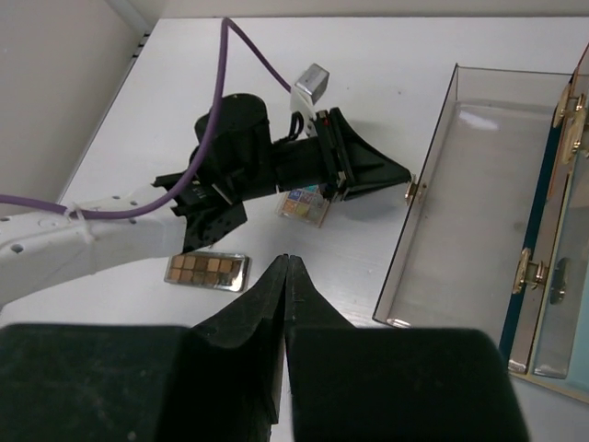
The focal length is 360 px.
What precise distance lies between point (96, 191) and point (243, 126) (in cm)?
47.4

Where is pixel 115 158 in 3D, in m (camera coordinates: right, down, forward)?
(-0.356, -0.113, 0.681)

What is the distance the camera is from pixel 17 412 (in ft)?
0.097

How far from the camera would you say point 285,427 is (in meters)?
0.077

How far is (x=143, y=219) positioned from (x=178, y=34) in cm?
60.1

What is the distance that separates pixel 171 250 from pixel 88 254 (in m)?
0.074

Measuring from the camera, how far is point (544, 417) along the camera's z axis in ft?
1.159

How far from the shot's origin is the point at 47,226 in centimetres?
28.0

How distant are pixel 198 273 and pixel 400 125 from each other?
36.3cm

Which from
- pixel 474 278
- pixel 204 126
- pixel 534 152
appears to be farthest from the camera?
pixel 534 152

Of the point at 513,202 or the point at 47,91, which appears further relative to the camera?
the point at 47,91

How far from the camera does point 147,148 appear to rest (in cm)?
66.4

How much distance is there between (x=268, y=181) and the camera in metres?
0.395

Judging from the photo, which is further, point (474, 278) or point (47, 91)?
point (47, 91)

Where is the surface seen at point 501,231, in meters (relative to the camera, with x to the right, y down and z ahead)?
(0.235, 0.016, 0.425)

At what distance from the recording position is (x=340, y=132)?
0.410 m

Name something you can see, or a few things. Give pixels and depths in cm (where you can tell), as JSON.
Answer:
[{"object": "multicoloured eyeshadow palette", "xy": [304, 205], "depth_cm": 51.5}, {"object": "brown-shaded eyeshadow palette", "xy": [207, 269], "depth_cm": 52.8}, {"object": "clear acrylic lid", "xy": [460, 203]}]

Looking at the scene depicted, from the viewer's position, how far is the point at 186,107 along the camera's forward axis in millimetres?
670
